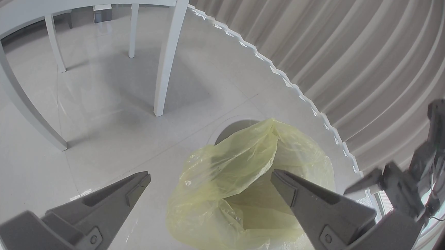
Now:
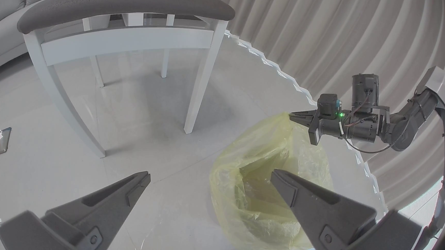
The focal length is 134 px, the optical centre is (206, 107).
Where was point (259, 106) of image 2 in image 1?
[236, 86]
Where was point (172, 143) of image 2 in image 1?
[140, 128]
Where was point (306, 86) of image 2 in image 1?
[283, 68]
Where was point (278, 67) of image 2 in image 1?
[256, 48]
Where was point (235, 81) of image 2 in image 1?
[210, 61]
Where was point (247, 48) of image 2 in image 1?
[223, 30]
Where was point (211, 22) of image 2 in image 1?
out of view
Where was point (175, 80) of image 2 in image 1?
[144, 60]
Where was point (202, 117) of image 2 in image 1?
[174, 97]
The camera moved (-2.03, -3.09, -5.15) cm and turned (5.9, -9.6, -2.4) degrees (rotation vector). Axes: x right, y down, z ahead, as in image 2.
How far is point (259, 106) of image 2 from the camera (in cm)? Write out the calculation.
Same point in image 1: (236, 86)
Lens distortion: small
Corrected for the turn = (236, 86) rotated by (-5.9, 9.6, 2.4) degrees = (261, 101)
Parallax in y = 101 - 106 = -5 px, too small to triangulate
Depth by eye ≈ 77.9 cm
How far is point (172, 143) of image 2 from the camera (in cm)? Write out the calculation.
Same point in image 1: (140, 128)
Lens distortion: small
Corrected for the turn = (140, 128) rotated by (-5.9, 9.6, 2.4) degrees = (164, 138)
Parallax in x = 164 - 172 = -8 px, too small to triangulate
Depth by eye ≈ 48.6 cm
